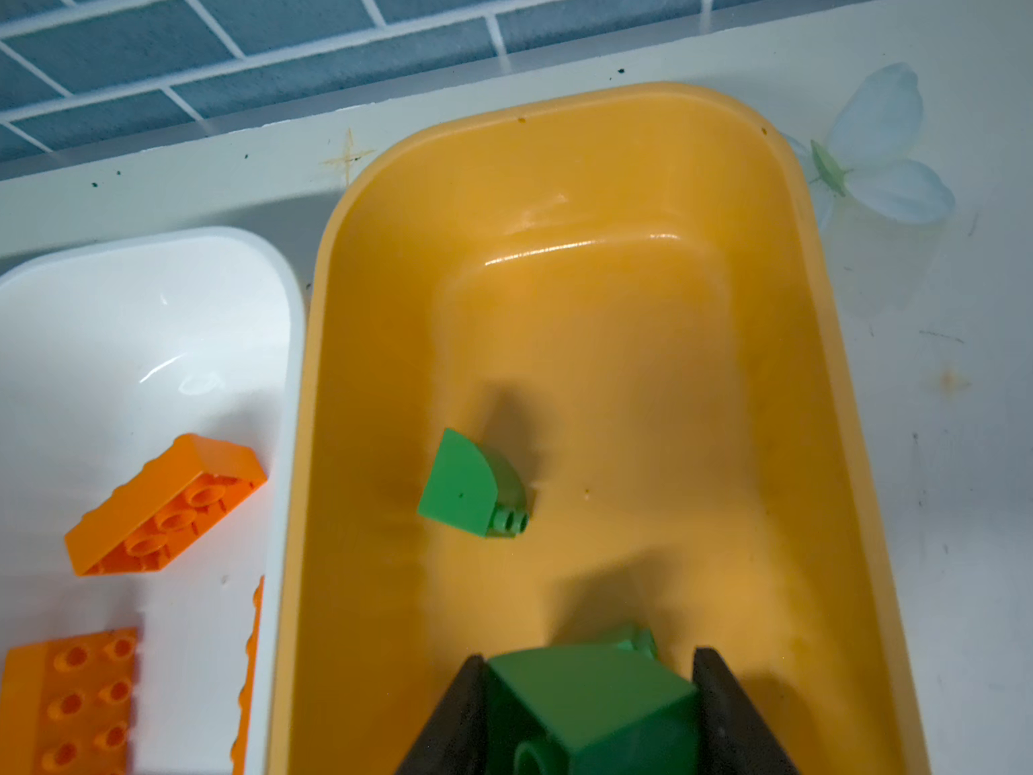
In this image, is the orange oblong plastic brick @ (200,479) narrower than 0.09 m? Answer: Yes
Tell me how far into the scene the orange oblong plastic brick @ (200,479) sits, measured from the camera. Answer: The camera is separated from the orange oblong plastic brick @ (200,479) by 19.0 cm.
